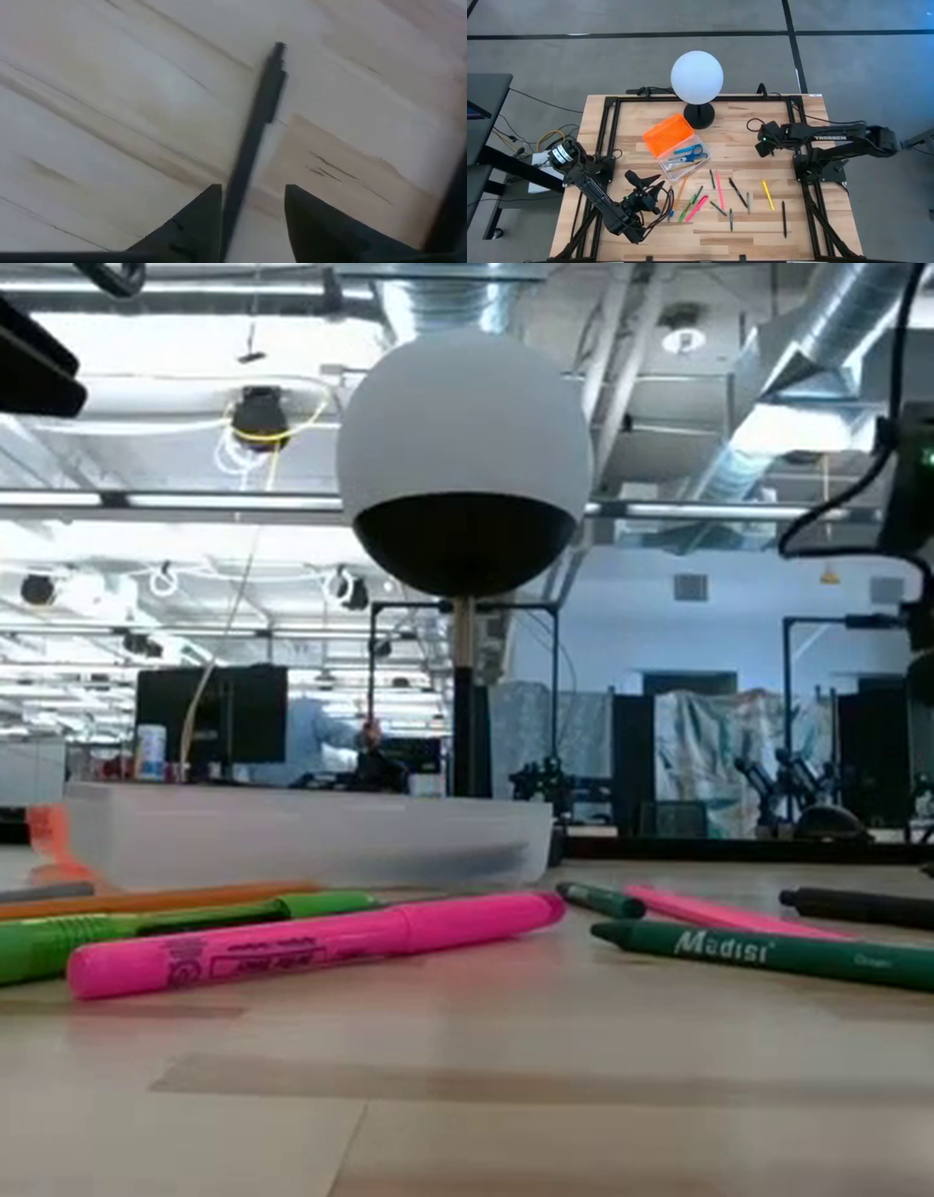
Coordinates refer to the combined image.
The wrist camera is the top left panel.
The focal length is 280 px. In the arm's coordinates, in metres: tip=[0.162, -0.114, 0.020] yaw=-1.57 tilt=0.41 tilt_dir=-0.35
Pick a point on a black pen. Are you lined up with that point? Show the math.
Black pen: at (261, 103)
Where the gripper would land: (237, 184)
Gap right in the image: about 0.013 m
Gap up in the image: about 0.044 m
Image right, in the arm's axes = (cos(yaw), sin(yaw)) = (cos(-1.57), sin(-1.57)) = (0.001, -1.000)
Image up, in the arm's axes = (-sin(yaw), cos(yaw)) = (1.000, 0.001)
Move = gap right * image right + gap up * image up = 0.013 * (0.001, -1.000) + 0.044 * (1.000, 0.001) = (0.044, -0.013) m
Target = tip + move = (0.162, -0.114) + (0.044, -0.013) = (0.206, -0.127) m
Distance to move = sqrt(0.044^2 + (-0.013)^2) = 0.046 m
Lined up (within 0.02 m)? 0.046 >= 0.02, so no
